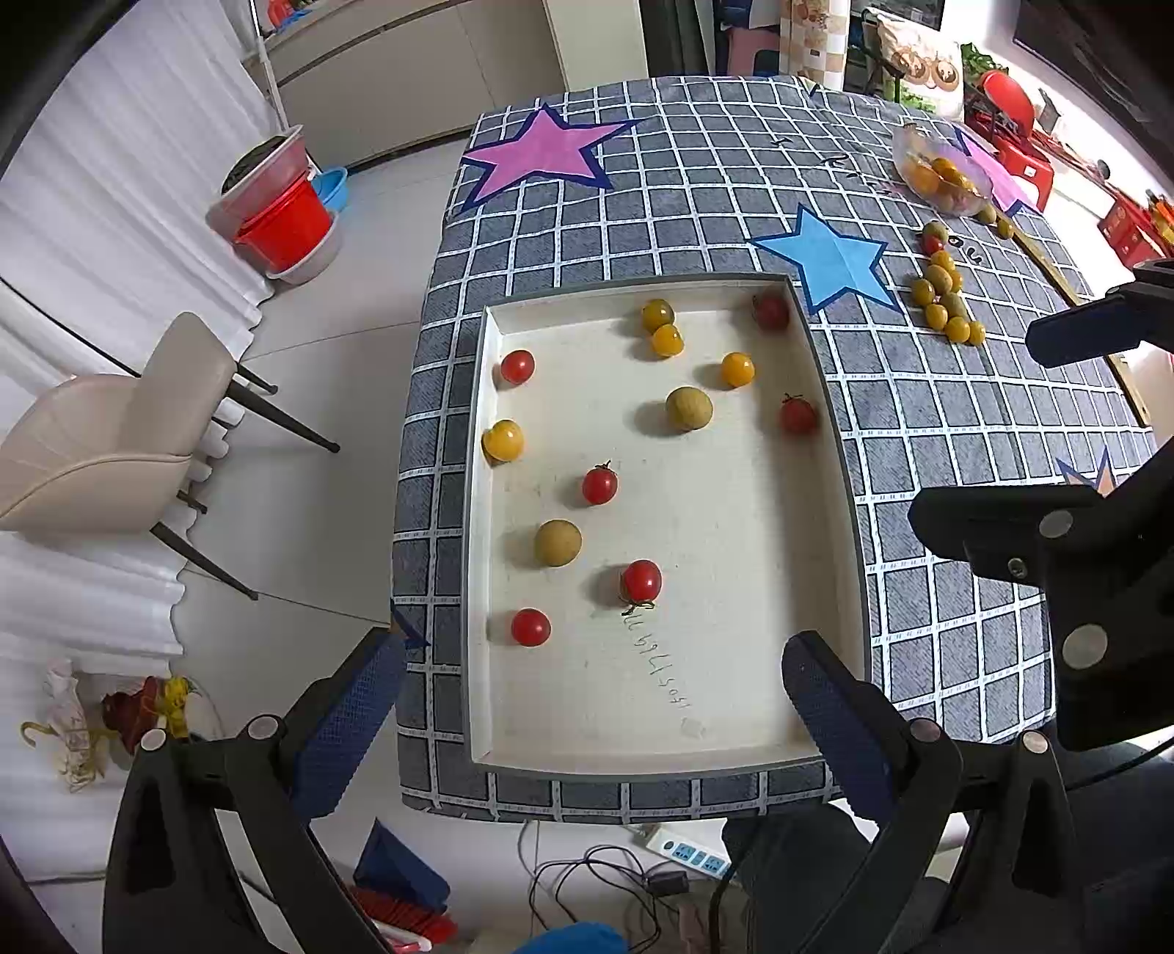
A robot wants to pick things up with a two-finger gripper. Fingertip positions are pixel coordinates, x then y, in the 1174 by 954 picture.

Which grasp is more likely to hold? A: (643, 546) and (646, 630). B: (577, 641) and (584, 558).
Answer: A

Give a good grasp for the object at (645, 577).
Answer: [[605, 585], [679, 589]]

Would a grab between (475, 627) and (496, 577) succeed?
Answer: No

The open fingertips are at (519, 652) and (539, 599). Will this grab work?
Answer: Yes

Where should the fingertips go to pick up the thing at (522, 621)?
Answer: [[535, 663], [537, 591]]

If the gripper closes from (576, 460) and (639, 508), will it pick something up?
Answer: Yes

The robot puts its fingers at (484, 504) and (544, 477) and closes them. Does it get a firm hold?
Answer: No

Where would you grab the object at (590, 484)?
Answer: [[569, 503], [635, 476]]

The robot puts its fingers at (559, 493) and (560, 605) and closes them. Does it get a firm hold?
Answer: Yes

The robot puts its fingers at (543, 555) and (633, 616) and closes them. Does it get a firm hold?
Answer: No

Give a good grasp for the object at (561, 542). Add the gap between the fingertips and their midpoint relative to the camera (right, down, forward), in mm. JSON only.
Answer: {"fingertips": [[535, 578], [588, 515]], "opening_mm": 47, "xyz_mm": [-17, 27, 257]}

